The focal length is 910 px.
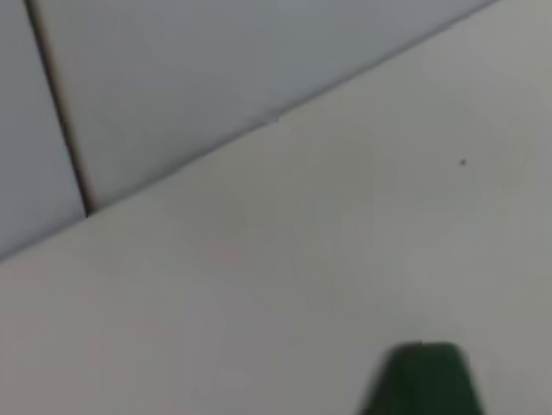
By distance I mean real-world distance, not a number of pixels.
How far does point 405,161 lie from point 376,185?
1.8cm

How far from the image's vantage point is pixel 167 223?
0.357 m

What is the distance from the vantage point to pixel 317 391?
302 mm

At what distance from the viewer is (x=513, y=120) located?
0.383 meters

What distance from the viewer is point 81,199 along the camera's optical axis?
1.154 ft

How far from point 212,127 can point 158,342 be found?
94 millimetres

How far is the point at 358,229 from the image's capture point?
1.146 ft

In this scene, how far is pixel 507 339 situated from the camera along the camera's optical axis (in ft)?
1.020

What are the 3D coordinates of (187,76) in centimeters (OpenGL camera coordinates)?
(-3.3, 4.9, -34.1)

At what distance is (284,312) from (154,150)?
0.275 ft

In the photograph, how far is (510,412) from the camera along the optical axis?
0.293m

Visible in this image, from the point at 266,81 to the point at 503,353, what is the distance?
0.143 metres

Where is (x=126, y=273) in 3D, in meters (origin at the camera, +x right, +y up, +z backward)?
(-0.056, -0.025, -0.341)

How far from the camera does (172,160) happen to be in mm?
366

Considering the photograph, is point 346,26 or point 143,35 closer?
point 143,35

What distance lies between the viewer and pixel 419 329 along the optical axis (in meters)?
0.316

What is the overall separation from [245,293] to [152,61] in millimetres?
90

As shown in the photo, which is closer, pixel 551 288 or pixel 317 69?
pixel 551 288

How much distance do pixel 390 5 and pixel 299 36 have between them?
0.157 ft

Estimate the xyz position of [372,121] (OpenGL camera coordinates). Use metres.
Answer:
(0.041, 0.037, -0.389)
